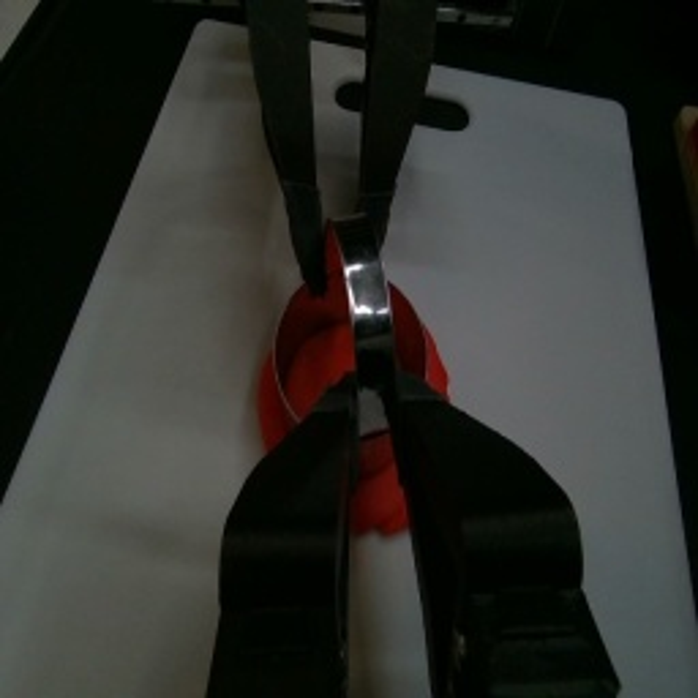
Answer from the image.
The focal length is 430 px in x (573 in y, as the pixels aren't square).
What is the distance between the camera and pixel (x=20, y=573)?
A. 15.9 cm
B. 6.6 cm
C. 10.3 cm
A
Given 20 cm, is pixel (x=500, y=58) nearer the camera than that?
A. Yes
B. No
B
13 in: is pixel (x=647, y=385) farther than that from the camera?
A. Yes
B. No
B
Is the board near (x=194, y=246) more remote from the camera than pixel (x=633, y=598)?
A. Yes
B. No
A
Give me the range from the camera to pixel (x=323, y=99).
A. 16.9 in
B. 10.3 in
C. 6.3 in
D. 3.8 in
B
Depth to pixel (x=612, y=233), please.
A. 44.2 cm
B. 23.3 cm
B
